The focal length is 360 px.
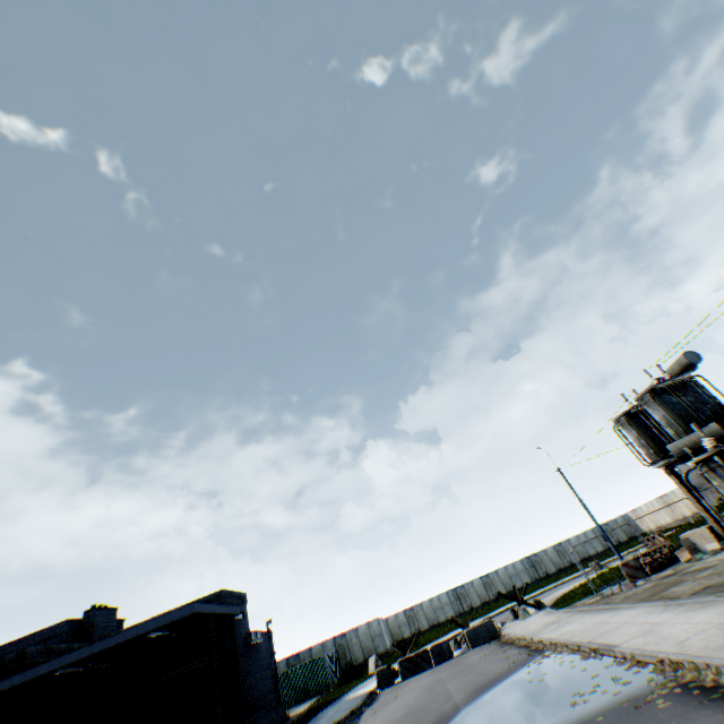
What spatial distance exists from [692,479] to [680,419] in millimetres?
32908

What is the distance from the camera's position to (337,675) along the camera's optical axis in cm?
3212

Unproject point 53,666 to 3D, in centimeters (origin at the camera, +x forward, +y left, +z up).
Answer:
(1580, 1345, -1330)

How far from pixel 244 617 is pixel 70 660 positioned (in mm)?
9720

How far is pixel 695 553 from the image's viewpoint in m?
15.8

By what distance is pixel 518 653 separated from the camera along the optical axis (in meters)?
13.6

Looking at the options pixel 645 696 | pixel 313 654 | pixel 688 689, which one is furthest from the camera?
pixel 313 654

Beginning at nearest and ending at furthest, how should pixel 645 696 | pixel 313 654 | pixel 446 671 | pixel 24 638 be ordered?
pixel 645 696
pixel 446 671
pixel 24 638
pixel 313 654

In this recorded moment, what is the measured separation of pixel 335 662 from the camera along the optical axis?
33.7 m

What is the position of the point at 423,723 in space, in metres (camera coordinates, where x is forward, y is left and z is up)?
(10.05, -1.71, -10.04)

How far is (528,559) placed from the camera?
161 ft

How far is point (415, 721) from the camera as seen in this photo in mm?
10609

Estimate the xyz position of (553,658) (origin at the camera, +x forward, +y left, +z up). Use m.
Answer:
(10.79, -5.71, -8.85)

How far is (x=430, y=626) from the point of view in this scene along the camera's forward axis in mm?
45938

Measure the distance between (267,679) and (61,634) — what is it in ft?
40.8

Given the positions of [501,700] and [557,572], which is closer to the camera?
[501,700]

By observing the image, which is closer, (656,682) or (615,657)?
(656,682)

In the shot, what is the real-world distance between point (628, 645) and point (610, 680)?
133cm

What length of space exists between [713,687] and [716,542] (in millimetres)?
13999

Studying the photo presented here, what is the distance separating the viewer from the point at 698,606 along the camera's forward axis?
29.0 feet

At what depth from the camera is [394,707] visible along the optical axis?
537 inches

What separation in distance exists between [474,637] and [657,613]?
1332cm

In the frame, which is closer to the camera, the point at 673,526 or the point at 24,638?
the point at 24,638
